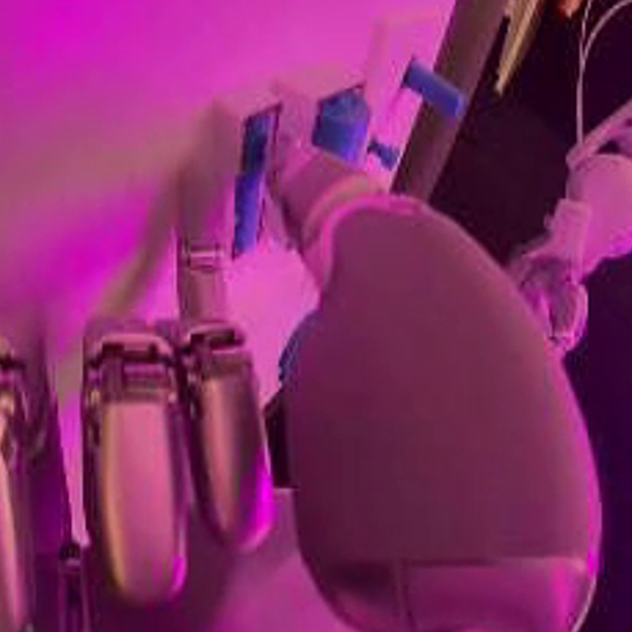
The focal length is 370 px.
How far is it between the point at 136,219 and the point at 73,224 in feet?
0.079

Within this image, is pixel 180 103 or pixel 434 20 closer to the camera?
pixel 180 103

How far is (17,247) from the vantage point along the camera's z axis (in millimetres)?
76

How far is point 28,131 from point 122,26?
0.103ft

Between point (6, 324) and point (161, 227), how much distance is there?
59mm

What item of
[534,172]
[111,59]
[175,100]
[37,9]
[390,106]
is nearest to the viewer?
[37,9]

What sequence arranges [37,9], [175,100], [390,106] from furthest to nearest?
[390,106]
[175,100]
[37,9]

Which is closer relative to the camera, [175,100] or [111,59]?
[111,59]

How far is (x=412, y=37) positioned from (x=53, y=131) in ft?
0.745

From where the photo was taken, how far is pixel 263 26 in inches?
4.44

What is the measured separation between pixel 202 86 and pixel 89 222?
1.96 inches

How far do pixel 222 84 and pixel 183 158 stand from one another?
0.96 inches

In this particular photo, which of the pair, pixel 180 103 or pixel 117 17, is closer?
pixel 117 17

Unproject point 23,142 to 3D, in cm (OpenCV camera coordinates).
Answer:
(-6.8, -3.2, 6.5)

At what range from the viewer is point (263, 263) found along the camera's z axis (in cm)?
21.1

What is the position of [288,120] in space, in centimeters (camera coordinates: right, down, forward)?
(-0.9, -5.8, 12.9)

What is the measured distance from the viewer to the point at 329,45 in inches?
5.95

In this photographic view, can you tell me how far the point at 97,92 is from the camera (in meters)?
0.076

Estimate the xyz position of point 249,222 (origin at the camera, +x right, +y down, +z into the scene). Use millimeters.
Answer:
(-27, -31, 148)

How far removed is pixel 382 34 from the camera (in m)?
0.181

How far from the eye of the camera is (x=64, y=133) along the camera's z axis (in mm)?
74

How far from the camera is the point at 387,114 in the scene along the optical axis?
0.243 metres

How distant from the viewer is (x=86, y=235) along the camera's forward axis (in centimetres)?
9.6
